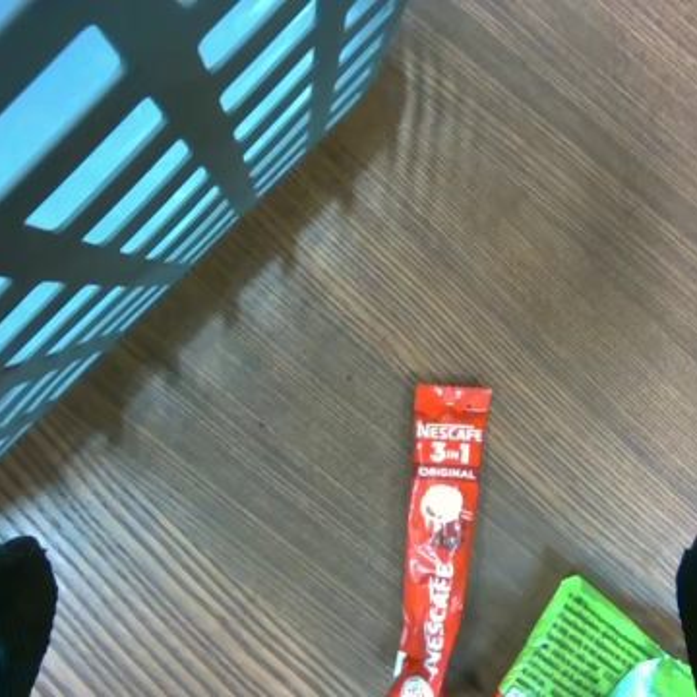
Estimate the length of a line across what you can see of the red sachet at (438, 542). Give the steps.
Physical size ≈ 2.9 cm
Edges: (406, 539), (470, 545)
Apparent size = √((470 − 406)² + (545 − 539)²) = 64 px
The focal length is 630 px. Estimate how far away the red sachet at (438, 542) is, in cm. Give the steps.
Distance from the camera = focal length × physical size / apparent size = 630 × 2.9 / 64 = 28.5 cm
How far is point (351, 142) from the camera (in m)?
0.289
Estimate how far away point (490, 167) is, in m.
0.292
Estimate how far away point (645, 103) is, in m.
0.295
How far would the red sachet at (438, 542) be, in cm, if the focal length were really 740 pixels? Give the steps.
Distance from the camera = focal length × physical size / apparent size = 740 × 2.9 / 64 = 33.5 cm
